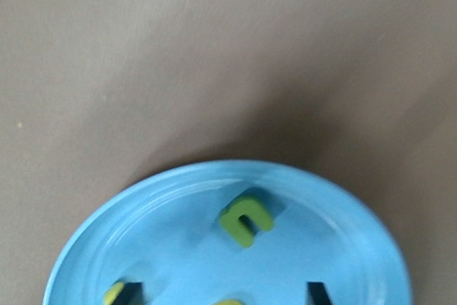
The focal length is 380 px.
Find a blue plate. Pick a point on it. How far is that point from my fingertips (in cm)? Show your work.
Where the fingertips would meet: at (225, 298), depth ≈ 16.4 cm
Blue plate: at (158, 234), depth ≈ 20.5 cm
Ahead = object depth - fingertip depth = 20.5 - 16.4 = 4.1 cm
Right of the fingertips ≈ -3.9 cm
Down from the fingertips ≈ -1.9 cm
Distance = √(ahead² + right² + down²) = √(4.1² + (-3.9)² + (-1.9)²) = 6.0 cm
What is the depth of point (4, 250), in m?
0.208
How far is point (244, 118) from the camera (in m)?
0.199
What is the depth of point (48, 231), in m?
0.207
